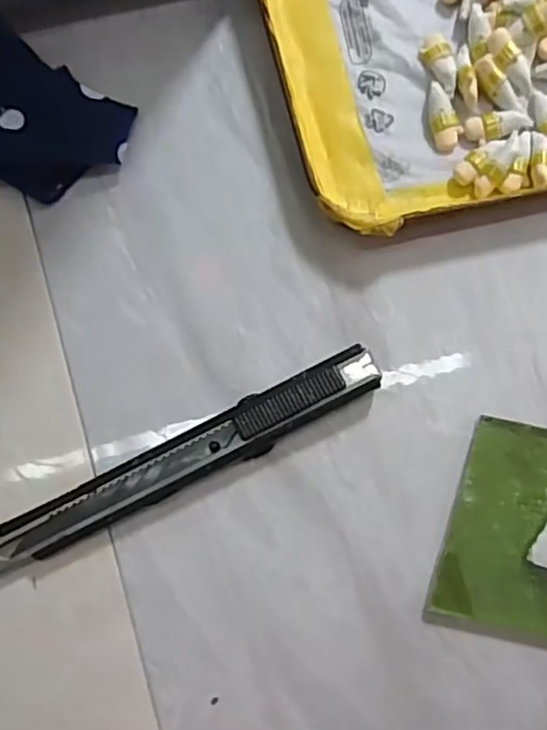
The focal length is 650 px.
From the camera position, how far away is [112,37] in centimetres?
23.2

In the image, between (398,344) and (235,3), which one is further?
(235,3)

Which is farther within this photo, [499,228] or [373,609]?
[499,228]

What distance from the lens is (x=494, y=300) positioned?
21.4cm

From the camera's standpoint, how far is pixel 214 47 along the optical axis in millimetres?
233

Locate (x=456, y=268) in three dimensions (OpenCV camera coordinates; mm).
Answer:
(61, -31, 216)

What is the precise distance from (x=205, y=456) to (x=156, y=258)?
0.219 feet

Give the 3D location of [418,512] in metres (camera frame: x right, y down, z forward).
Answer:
(0.047, 0.048, 0.203)

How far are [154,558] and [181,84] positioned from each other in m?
0.153

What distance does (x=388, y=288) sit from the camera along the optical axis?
0.707 ft

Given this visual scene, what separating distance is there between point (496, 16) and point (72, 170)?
145 millimetres

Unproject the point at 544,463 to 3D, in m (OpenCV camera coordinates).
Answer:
(0.086, 0.031, 0.198)

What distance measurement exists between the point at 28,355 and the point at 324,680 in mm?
139

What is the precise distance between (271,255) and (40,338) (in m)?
0.078

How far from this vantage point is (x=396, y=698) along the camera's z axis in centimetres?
19.1

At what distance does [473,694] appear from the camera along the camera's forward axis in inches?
7.48

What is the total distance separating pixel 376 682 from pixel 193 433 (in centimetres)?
9.7

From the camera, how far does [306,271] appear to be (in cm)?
21.8

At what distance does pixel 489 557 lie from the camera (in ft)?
0.635

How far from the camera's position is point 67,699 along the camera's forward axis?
19.5cm
